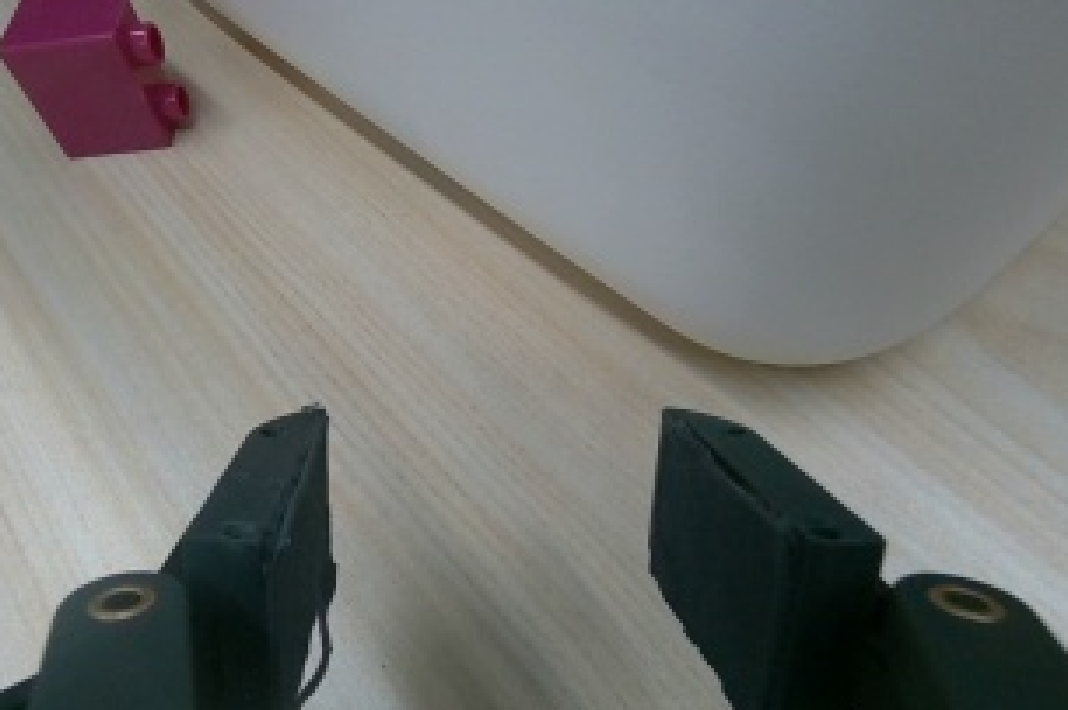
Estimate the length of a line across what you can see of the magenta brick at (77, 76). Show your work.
Physical size ≈ 3.4 cm
Edges: (12, 76), (162, 76)
Apparent size = 162 - 12 = 150 px
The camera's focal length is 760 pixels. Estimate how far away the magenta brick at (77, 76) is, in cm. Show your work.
Depth = focal length × physical size / apparent size = 760 × 3.4 / 150 = 17.2 cm
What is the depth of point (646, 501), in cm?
13.0
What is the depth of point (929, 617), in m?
0.059
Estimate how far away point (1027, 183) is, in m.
0.096
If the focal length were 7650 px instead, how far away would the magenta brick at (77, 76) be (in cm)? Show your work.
Depth = focal length × physical size / apparent size = 7650 × 3.4 / 150 = 173.4 cm
